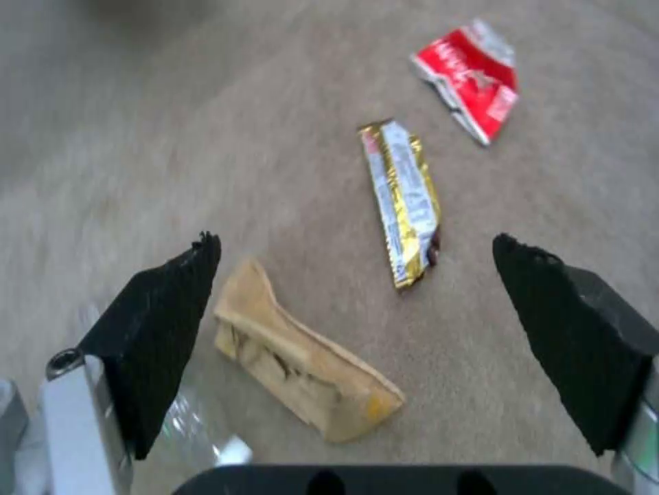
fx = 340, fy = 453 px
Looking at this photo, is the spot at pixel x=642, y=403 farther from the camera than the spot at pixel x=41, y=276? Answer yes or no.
No

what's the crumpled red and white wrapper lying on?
it's lying on the grayish-brown floor or surface.

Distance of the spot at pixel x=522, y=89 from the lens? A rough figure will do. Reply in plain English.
I'd say 548 millimeters.

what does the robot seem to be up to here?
it looks like it's picking up bits of litter.

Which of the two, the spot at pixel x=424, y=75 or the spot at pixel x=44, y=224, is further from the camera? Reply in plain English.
Farther: the spot at pixel x=424, y=75

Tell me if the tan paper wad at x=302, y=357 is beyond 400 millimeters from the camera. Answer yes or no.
No

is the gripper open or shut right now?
it's open

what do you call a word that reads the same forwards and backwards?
a palindrome

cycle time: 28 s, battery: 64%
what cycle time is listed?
the cycle time listed is 28 seconds.

